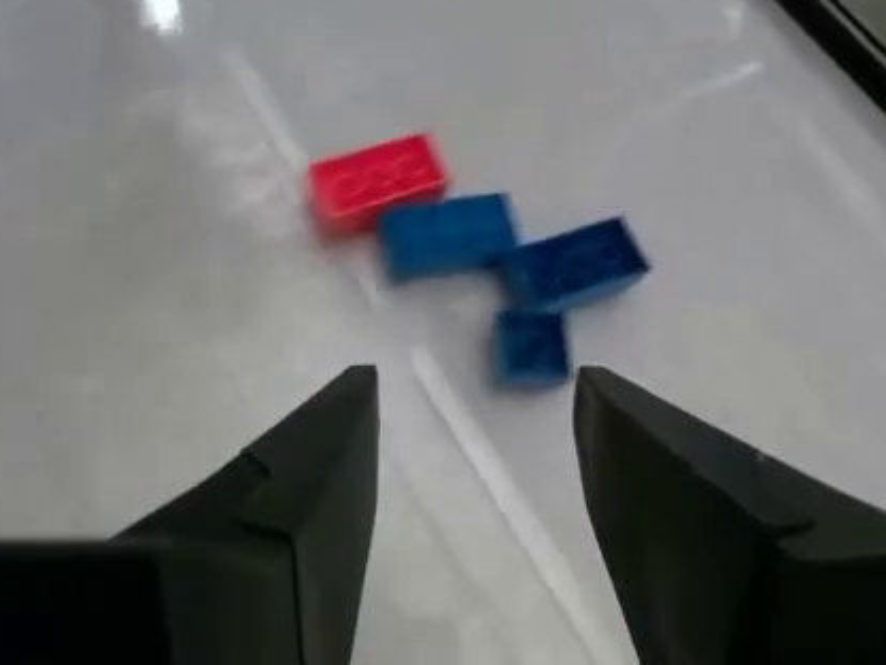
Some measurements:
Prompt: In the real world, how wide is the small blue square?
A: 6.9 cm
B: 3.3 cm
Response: B

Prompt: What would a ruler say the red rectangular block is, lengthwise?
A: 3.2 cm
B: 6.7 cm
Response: B

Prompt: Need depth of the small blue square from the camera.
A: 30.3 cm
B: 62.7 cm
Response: A

